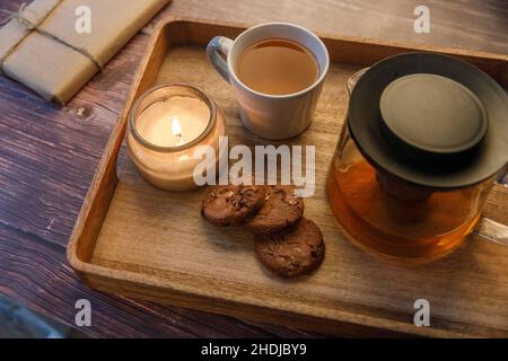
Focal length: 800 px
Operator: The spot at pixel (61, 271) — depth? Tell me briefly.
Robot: Maybe 690 mm.
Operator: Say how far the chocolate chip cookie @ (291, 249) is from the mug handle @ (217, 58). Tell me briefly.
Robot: I'd say 182 mm.
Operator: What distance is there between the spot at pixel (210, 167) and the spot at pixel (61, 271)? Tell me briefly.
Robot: ~157 mm
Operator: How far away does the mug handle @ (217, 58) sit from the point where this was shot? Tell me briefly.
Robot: Roughly 702 mm from the viewpoint.
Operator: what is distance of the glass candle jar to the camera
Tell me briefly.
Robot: Close to 704 mm.
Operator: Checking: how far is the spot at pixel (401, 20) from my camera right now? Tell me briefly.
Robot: Approximately 824 mm.
